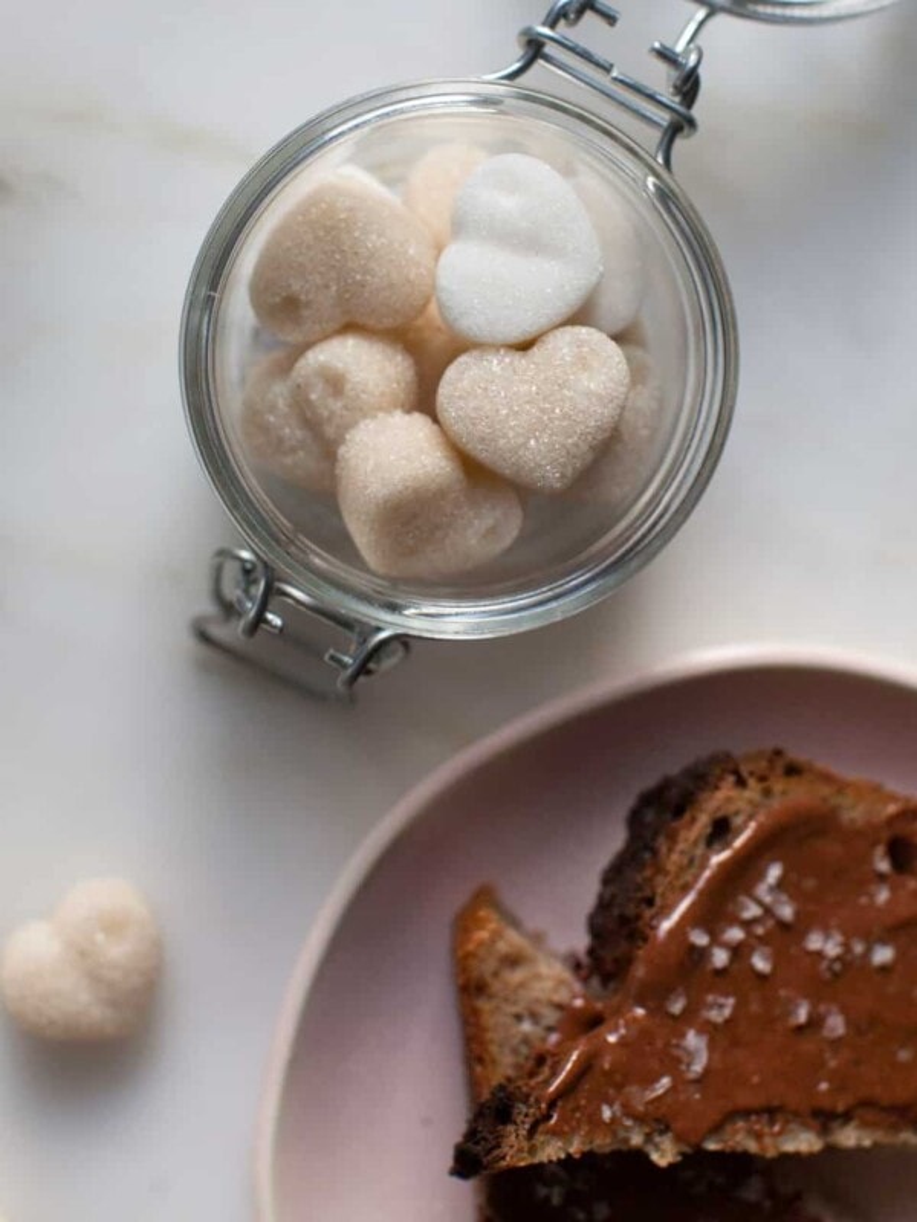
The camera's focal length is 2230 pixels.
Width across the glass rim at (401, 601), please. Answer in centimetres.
6.7 centimeters

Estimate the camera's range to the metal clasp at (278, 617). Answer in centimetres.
28.7 centimeters

